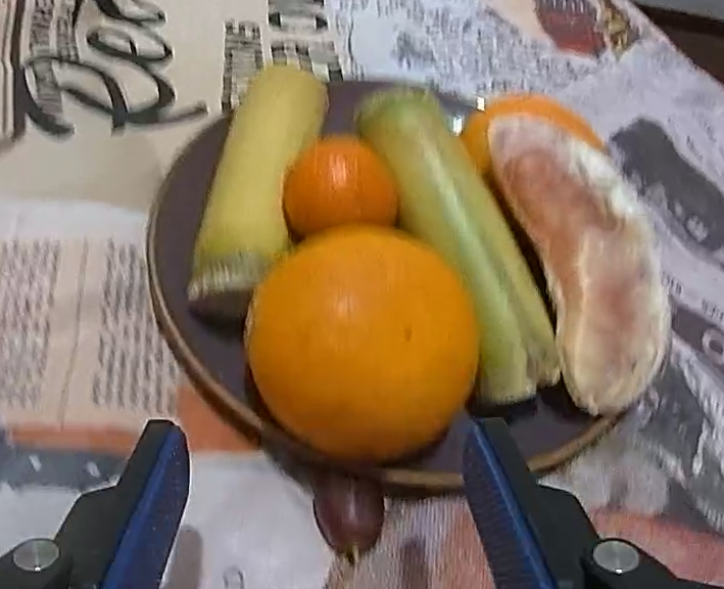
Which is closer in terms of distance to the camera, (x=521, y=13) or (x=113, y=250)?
(x=113, y=250)

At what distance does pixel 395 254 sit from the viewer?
16.4 cm

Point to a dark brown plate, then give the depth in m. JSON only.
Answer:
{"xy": [176, 271], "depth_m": 0.203}

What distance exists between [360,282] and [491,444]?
6.2 centimetres

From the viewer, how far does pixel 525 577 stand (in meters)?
0.08

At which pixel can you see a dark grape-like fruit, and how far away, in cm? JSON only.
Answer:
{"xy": [349, 516], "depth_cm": 16.6}

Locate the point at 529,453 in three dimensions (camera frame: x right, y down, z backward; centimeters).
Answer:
(5.2, 5.0, -18.7)

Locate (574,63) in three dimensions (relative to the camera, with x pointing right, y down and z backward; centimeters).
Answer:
(14.6, -15.5, -39.0)

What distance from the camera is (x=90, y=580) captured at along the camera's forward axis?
0.07 meters

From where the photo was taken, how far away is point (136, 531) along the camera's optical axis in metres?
0.08

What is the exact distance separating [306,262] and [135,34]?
278 millimetres

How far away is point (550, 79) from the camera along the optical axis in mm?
373

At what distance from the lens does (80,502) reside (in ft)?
0.28

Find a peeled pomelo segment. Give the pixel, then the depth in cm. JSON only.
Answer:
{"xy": [584, 261], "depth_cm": 19.9}

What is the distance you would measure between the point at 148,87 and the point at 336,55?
0.12 meters

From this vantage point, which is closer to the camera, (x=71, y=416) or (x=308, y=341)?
(x=308, y=341)

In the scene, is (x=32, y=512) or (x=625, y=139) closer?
(x=32, y=512)

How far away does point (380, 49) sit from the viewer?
0.37 meters

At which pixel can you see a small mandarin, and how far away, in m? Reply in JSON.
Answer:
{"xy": [341, 184], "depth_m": 0.186}

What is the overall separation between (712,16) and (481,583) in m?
2.47

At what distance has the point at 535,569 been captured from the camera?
0.08 meters
